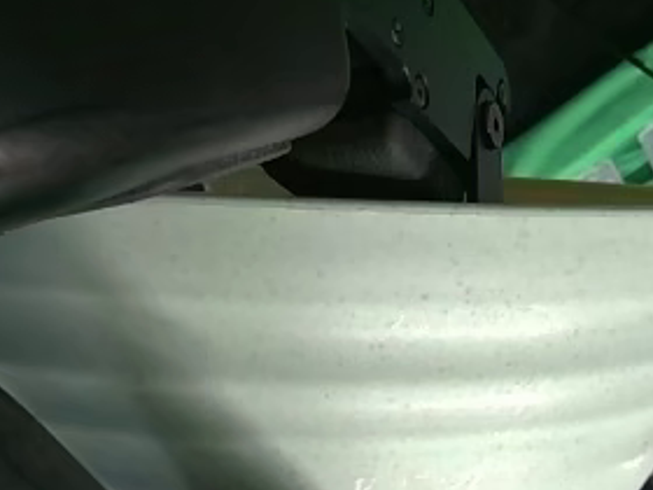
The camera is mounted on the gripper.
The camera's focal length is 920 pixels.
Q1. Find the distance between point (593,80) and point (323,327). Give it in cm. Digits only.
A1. 78.9

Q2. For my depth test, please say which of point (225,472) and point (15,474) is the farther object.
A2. point (225,472)

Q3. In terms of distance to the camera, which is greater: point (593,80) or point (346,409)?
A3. point (593,80)

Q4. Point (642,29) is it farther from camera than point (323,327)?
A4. Yes.

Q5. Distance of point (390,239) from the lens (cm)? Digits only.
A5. 8.6

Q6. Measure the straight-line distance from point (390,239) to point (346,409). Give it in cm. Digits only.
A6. 2.0

